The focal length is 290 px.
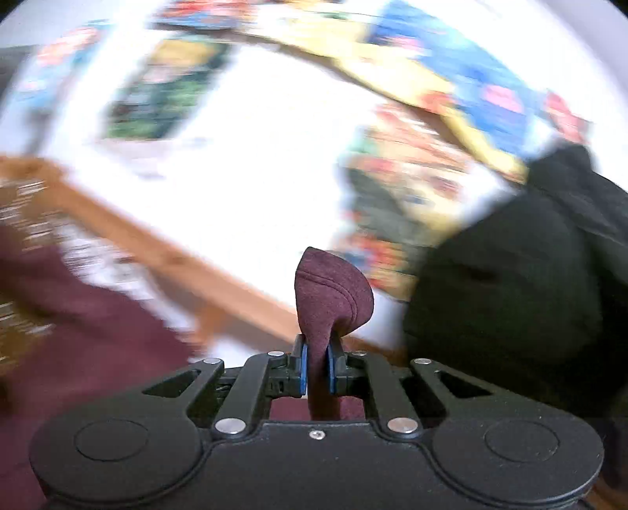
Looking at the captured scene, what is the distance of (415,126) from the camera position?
538mm

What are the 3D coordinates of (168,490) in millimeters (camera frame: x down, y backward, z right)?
(37, -33, -25)

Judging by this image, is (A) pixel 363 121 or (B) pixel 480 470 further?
(A) pixel 363 121

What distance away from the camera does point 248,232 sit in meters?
0.536

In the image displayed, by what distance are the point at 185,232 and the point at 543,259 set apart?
568mm

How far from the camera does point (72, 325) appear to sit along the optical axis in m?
0.277

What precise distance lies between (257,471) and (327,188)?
0.531 m

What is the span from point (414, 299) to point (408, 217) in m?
0.289

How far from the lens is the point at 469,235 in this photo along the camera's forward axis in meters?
0.271

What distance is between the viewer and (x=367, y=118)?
0.532 m

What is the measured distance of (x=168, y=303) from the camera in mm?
488

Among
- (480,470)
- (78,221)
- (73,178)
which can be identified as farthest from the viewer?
(73,178)

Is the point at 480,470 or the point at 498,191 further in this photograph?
the point at 498,191

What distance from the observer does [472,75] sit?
1.744 feet

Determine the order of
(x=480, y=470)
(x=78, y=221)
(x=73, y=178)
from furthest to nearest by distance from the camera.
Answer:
(x=73, y=178)
(x=78, y=221)
(x=480, y=470)

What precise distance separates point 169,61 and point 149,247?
464mm

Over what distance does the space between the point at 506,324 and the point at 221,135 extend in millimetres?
569

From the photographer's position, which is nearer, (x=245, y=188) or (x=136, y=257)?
(x=136, y=257)

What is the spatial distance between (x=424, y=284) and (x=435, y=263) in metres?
0.025

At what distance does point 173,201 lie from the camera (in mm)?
525

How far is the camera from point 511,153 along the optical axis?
1.797ft

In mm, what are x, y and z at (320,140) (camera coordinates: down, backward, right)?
(-252, -532, 3)

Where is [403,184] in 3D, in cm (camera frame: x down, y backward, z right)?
(-16.8, -54.1, 16.5)
